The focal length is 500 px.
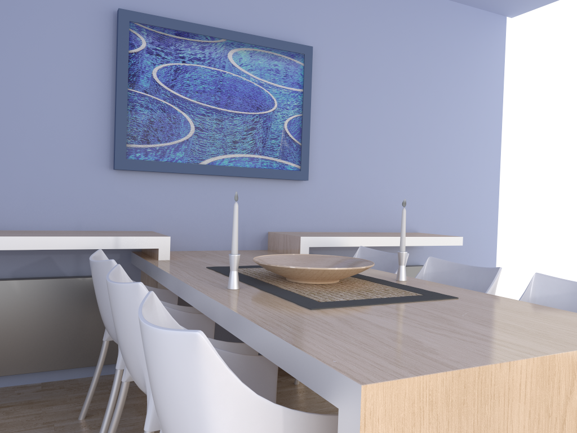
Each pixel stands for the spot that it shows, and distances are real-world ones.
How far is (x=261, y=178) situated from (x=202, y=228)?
1.68ft

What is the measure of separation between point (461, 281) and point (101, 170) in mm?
2033

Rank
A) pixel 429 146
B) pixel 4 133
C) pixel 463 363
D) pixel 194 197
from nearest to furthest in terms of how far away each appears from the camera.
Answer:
pixel 463 363
pixel 4 133
pixel 194 197
pixel 429 146

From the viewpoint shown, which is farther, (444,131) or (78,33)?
(444,131)

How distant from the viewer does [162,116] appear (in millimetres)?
2934

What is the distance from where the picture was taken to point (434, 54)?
3.94m

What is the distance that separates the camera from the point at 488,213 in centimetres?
427

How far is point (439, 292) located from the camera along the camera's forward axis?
184cm

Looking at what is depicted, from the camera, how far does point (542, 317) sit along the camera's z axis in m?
1.47

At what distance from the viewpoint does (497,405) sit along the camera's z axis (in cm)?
101

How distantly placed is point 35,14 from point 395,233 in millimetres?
2642

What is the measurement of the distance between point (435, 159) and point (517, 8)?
145 centimetres

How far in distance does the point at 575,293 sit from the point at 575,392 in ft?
2.75

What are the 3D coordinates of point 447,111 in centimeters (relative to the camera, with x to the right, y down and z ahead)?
(128, -84, 402)

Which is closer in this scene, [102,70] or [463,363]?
[463,363]

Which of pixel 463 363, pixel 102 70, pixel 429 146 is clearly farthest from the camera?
pixel 429 146

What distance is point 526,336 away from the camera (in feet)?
4.07

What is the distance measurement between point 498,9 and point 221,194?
2841 millimetres

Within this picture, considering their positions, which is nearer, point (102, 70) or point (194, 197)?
point (102, 70)

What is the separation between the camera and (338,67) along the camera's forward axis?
11.6 feet

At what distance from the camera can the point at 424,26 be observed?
388cm

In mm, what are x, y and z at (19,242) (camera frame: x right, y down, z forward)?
(-1227, 119, 2278)

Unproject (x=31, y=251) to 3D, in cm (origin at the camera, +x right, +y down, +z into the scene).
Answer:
(-140, 19, 271)
